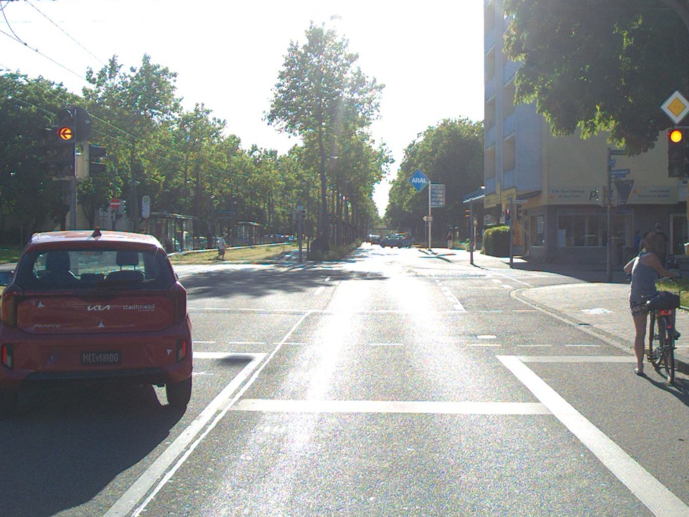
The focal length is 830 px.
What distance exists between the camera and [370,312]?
54.2 ft

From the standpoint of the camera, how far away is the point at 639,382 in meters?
8.65

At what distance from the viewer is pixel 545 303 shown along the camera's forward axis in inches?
718

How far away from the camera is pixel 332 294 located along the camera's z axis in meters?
21.4

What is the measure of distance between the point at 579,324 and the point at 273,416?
852cm

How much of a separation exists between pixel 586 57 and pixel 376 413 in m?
11.2

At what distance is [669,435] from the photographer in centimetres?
638

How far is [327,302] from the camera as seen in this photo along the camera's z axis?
1883 centimetres

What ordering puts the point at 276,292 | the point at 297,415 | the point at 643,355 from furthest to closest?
the point at 276,292 → the point at 643,355 → the point at 297,415

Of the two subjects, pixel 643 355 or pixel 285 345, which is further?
pixel 285 345

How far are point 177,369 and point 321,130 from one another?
48.4 metres

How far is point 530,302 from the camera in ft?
60.7

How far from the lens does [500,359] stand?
406 inches

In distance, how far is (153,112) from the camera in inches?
1985

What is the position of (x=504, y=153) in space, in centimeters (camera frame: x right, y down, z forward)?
(958, -600, 4910)

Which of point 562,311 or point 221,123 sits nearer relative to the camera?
point 562,311

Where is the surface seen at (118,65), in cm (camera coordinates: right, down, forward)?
(-1402, -1147, 5235)

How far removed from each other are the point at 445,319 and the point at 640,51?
29.6 ft

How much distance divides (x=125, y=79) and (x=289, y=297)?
36.5 metres

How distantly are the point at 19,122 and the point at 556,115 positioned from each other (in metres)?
60.6

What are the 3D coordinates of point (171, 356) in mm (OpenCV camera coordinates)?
(-1444, 783, 7062)

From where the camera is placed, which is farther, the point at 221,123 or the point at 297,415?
the point at 221,123

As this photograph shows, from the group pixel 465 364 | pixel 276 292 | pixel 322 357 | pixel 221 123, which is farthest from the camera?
pixel 221 123
